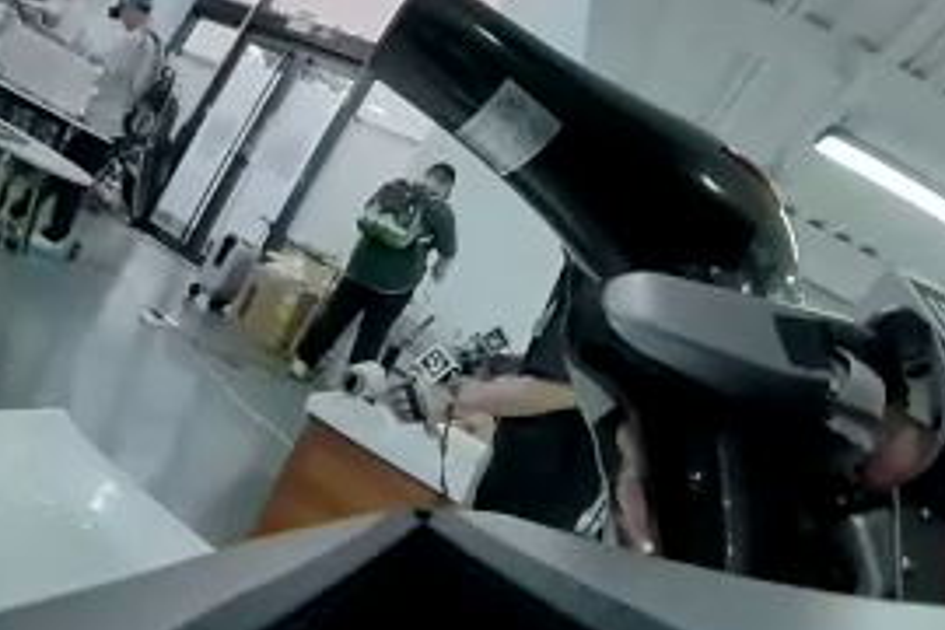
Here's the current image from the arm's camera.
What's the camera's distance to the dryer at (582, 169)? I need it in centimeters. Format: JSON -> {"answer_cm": 19.3}
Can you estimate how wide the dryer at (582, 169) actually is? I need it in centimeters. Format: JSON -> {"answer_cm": 6.2}
